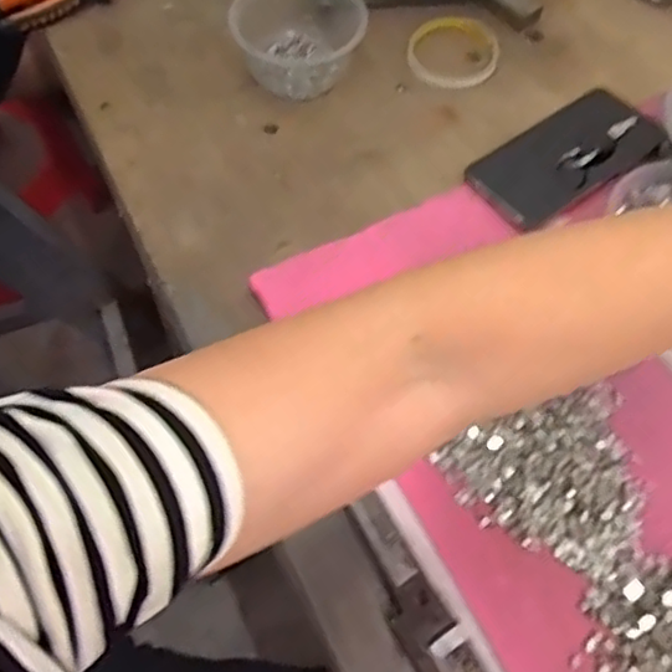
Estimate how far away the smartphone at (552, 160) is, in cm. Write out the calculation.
Edge pixels: (490, 206), (640, 112)
True size across the view ≈ 14.1 cm
Size in pixels = √((640 - 490)² + (206 - 112)²) = 177 px
Focal length ≈ 740 px
Distance = focal length × true size / size in pixels = 740 × 14.1 / 177 = 58.9 cm
